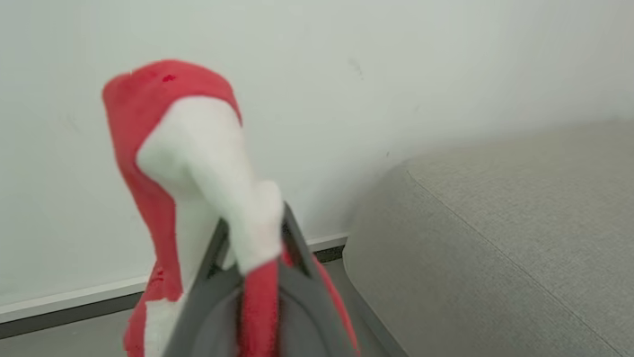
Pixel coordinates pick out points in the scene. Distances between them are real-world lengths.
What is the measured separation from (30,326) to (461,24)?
0.875 m

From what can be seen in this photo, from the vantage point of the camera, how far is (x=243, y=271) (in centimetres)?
8.0

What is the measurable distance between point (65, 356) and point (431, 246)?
579 millimetres

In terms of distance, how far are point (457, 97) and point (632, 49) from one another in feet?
1.718

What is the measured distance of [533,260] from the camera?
551 mm

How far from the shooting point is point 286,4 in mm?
591

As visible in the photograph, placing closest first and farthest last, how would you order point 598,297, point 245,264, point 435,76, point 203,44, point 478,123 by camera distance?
point 245,264
point 598,297
point 203,44
point 435,76
point 478,123

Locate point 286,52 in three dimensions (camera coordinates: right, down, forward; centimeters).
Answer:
(-4.3, -18.2, 63.2)

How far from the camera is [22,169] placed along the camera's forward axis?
51.5 cm

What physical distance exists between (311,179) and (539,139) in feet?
1.262

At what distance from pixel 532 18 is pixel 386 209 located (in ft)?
1.559

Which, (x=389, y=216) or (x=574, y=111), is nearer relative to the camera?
(x=389, y=216)

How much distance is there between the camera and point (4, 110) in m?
0.466

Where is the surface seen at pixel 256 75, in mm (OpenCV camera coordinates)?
(-87, -149, 625)

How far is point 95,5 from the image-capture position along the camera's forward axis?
463 millimetres

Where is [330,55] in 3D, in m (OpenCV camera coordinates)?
(0.019, -0.187, 0.674)

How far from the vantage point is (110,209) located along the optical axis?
2.025 feet

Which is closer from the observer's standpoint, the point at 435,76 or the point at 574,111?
the point at 435,76

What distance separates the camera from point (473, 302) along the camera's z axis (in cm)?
56.8

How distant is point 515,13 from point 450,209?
0.430 metres

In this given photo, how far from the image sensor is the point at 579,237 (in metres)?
0.569

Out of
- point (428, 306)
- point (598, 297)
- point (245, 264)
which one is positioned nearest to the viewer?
point (245, 264)

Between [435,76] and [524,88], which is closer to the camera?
[435,76]
